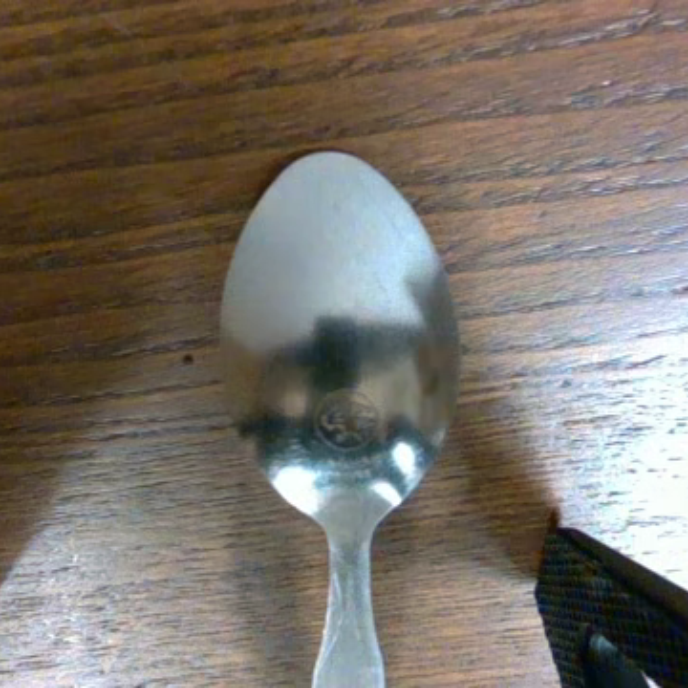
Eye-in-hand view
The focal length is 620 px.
side shift to align with the spoon near column 339, row 346 = right by 1 centimetre
sensor-to-spoon near column 339, row 346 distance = 7 centimetres
